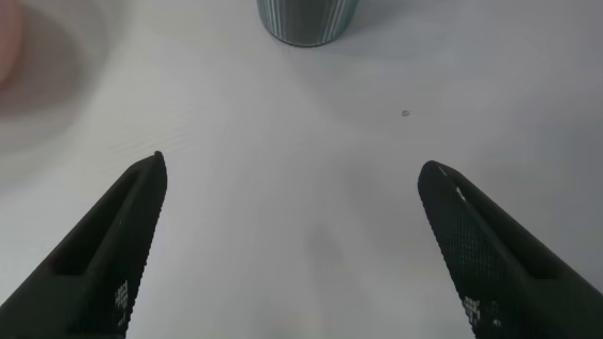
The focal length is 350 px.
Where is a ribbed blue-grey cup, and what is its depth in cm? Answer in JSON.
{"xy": [305, 14], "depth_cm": 22.1}
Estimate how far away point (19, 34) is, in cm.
24.0
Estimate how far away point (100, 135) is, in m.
0.25
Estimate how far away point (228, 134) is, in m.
0.25
